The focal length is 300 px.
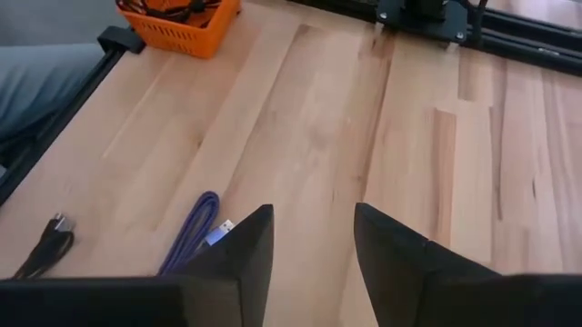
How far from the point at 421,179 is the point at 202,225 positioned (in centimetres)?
23.7

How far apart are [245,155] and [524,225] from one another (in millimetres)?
306

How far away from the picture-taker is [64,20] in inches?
51.43

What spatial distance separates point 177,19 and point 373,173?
319 millimetres

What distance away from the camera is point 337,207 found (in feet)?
0.99

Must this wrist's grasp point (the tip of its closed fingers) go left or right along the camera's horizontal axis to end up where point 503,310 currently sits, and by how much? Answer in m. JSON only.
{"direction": "right", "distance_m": 0.021}

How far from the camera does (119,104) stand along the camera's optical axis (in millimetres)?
343

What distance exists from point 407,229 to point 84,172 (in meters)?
0.33

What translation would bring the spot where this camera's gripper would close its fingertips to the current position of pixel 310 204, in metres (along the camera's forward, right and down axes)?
(0.194, 0.012, 0.022)

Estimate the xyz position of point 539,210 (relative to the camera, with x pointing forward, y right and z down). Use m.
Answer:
(0.316, 0.272, 0.049)

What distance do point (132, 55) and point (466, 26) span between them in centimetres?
45.3

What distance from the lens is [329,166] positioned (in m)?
0.32

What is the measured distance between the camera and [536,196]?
0.32 metres

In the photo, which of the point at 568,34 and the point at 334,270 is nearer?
the point at 334,270

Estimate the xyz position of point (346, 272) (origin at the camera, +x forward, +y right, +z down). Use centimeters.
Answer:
(27.5, 5.4, 10.0)

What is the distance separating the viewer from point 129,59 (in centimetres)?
37.4

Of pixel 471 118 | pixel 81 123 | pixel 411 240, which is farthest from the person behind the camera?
pixel 471 118

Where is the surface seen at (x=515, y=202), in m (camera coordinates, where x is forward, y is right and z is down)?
(0.319, 0.248, 0.040)

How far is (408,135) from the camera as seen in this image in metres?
0.35

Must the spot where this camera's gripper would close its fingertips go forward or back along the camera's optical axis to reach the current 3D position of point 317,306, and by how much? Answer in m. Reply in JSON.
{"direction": "forward", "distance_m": 0.152}

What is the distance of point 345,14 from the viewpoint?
439 millimetres

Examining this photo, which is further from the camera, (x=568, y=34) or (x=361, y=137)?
(x=568, y=34)

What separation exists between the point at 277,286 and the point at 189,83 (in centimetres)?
25.9

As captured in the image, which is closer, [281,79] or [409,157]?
[409,157]

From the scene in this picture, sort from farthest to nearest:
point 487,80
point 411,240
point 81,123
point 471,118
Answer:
1. point 487,80
2. point 471,118
3. point 81,123
4. point 411,240

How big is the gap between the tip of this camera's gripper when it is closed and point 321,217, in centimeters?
19.3

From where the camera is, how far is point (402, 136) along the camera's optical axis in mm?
348
